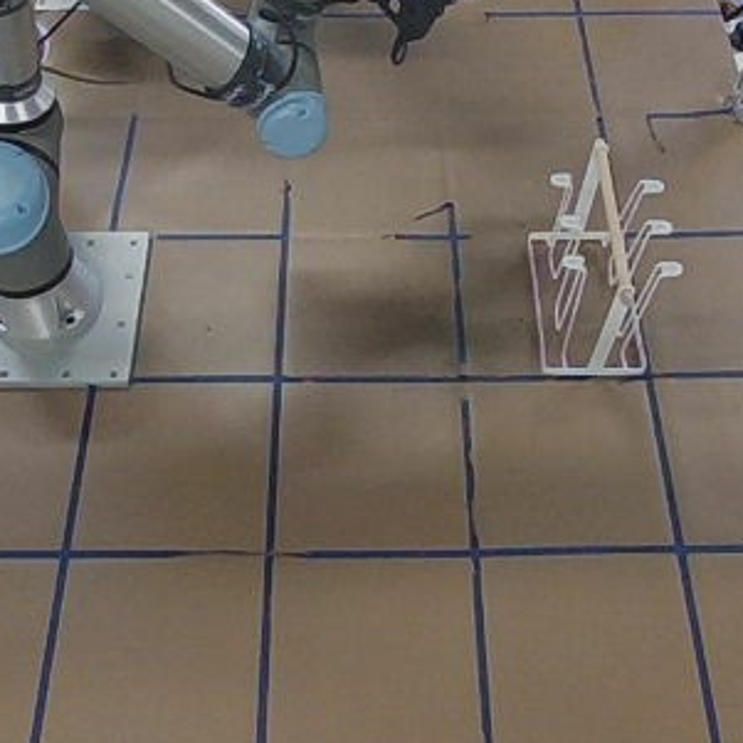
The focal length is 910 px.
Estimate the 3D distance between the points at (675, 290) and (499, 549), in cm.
46.3
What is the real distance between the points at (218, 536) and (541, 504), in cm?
38.6
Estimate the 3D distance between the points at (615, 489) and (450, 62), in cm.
78.0
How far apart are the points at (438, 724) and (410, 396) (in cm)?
40.8
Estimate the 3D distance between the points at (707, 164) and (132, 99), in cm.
88.8
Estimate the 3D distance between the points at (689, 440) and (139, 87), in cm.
99.3
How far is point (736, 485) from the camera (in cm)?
109.6
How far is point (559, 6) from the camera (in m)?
1.551
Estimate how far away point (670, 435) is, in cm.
113.3
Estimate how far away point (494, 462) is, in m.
1.117
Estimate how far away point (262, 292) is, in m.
1.251
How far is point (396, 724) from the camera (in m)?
0.967
